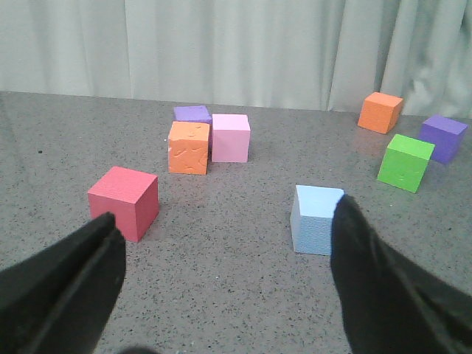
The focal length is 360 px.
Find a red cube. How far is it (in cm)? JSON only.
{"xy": [124, 203], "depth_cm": 40.8}
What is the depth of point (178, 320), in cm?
35.3
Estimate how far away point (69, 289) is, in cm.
7.6
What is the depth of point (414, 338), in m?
0.070
